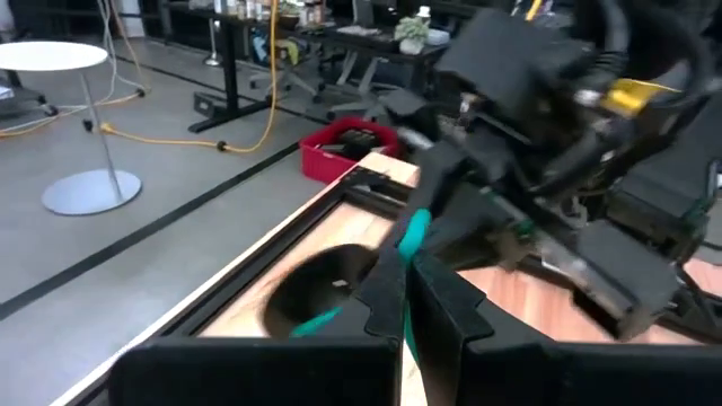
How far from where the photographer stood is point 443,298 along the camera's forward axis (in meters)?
0.073

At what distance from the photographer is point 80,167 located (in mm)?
2000

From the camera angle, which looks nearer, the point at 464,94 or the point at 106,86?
the point at 464,94

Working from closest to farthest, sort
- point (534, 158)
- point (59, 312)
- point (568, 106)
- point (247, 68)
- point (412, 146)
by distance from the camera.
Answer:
point (568, 106)
point (534, 158)
point (412, 146)
point (59, 312)
point (247, 68)

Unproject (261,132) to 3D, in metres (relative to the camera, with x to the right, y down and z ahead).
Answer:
(-0.744, -0.535, 2.630)

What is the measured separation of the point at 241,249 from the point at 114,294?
49.2cm

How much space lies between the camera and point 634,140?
182 millimetres

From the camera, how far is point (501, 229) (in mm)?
167

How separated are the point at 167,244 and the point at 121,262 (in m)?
0.183

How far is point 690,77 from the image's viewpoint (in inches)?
6.88

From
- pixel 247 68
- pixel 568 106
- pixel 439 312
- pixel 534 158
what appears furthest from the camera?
pixel 247 68

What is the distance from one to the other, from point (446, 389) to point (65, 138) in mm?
2897

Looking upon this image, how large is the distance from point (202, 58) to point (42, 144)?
226.5 cm

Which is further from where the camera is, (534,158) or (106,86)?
(106,86)

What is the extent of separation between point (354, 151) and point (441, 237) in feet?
6.918

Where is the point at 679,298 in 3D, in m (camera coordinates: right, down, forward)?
(0.370, 0.108, 0.424)

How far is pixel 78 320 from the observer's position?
4.042 ft

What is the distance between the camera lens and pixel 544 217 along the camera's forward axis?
170 millimetres

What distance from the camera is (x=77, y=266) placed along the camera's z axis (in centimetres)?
142.8

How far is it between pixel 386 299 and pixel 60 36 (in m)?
4.744

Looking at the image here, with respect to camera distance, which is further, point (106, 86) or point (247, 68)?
point (247, 68)

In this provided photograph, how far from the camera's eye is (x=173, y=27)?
428.6 centimetres

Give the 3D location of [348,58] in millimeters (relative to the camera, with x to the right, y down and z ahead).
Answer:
(-122, -1110, 2719)
